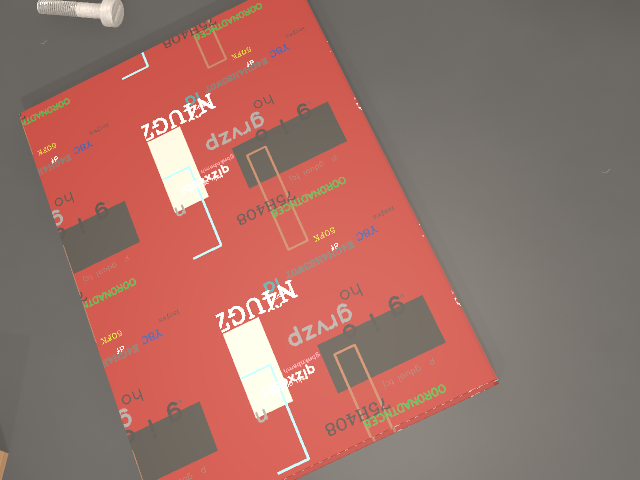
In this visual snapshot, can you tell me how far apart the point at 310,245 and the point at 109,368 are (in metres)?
0.107

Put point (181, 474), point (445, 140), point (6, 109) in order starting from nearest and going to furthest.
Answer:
point (181, 474) < point (445, 140) < point (6, 109)

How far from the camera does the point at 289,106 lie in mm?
522

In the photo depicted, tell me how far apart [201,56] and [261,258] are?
115mm

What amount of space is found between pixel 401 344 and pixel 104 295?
0.467 feet

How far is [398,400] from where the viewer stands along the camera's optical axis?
460 mm

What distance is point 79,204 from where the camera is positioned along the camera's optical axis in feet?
1.735

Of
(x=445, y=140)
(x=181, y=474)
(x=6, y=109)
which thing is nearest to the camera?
(x=181, y=474)

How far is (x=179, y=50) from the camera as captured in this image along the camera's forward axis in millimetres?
548

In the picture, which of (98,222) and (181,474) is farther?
(98,222)

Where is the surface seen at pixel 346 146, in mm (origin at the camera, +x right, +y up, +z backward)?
(12, 43, -508)

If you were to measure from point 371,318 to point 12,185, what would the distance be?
204 mm

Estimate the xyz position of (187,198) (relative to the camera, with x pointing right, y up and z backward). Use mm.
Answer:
(-63, 20, -517)

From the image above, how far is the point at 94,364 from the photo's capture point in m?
0.508

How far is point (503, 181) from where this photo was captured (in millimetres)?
495

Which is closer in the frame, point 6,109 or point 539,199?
point 539,199

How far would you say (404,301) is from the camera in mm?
475

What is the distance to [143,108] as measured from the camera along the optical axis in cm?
54.0

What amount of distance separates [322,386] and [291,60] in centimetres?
16.3

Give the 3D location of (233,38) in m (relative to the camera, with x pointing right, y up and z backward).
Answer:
(-0.043, 0.100, -0.543)

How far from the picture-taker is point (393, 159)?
1.678 feet

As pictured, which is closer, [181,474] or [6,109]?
[181,474]

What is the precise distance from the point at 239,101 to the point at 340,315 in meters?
0.122
